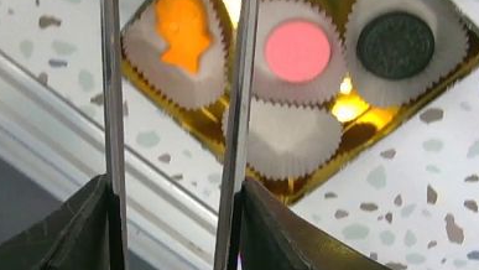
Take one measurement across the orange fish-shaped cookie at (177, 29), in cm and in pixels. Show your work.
Real size ~ 3.6 cm
Edges: (158, 33), (207, 25)
Apparent size = sqrt((207 - 158)**2 + (33 - 25)**2) = 50 px
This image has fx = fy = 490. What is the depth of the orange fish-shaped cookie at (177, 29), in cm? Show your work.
Distance = focal length * real size / apparent size = 490 * 3.6 / 50 = 35.3 cm
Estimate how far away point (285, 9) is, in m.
0.319
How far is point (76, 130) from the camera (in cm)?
41.8
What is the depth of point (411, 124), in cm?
35.6
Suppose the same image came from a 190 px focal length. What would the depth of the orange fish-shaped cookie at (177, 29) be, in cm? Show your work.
Distance = focal length * real size / apparent size = 190 * 3.6 / 50 = 13.7 cm
